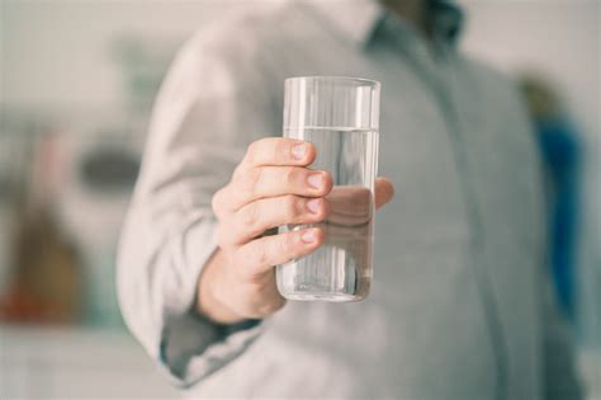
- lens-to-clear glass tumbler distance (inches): 32.4
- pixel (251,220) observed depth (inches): 32.0
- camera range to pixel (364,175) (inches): 32.7
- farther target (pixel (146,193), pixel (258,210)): pixel (146,193)
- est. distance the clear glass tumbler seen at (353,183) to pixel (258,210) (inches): 2.5
